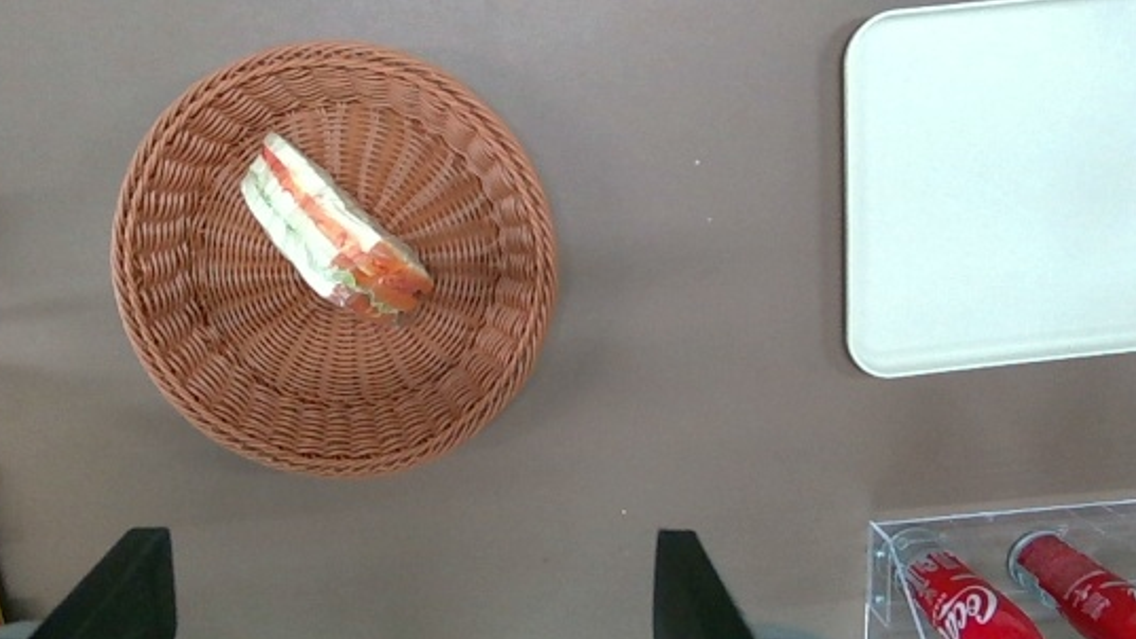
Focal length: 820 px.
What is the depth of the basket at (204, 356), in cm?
53.9
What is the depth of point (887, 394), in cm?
62.4
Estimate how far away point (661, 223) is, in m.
0.594
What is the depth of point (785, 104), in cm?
57.8
